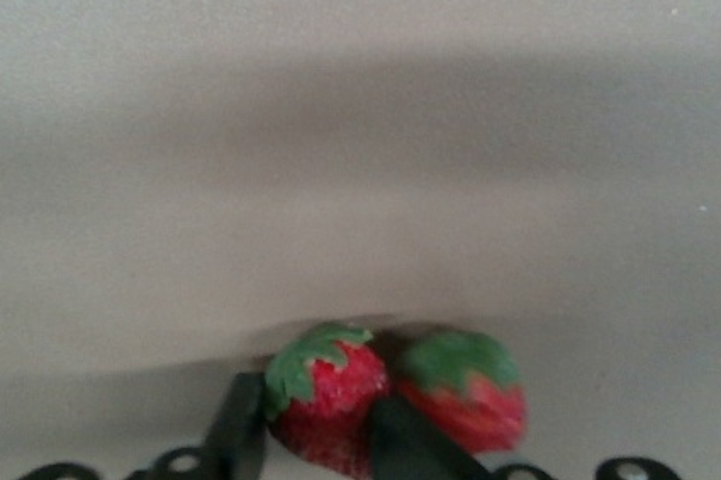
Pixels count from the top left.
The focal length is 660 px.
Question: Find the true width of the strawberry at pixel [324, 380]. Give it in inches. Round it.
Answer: about 1 in

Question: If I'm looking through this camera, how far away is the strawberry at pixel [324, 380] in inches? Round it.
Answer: about 6 in

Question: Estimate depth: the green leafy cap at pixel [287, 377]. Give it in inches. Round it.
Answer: about 6 in

